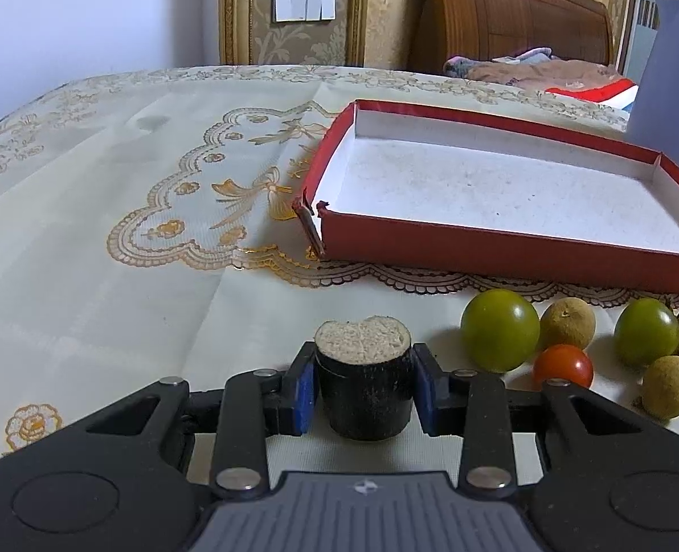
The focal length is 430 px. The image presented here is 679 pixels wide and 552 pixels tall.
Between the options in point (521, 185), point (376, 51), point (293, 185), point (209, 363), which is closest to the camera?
point (209, 363)

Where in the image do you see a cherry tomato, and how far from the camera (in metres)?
(563, 366), 0.148 metres

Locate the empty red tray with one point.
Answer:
[533,247]

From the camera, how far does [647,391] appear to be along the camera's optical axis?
14.3 cm

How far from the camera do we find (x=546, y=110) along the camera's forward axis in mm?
511

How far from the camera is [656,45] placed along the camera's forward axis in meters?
0.36

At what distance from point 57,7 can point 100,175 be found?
0.63m

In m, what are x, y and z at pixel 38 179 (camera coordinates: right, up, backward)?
(-0.263, 0.078, -0.296)

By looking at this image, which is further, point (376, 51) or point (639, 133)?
point (376, 51)

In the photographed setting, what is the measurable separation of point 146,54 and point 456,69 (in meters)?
0.82

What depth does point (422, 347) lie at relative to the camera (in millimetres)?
136

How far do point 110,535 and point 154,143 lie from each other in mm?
367

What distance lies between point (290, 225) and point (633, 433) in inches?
8.17

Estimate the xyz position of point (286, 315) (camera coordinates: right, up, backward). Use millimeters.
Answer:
(-24, -18, -193)

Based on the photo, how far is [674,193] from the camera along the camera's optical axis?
0.992 feet

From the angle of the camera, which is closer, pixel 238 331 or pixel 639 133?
pixel 238 331

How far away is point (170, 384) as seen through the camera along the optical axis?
0.10 metres

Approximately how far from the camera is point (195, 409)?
9.6cm

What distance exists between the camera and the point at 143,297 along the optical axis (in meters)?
0.20
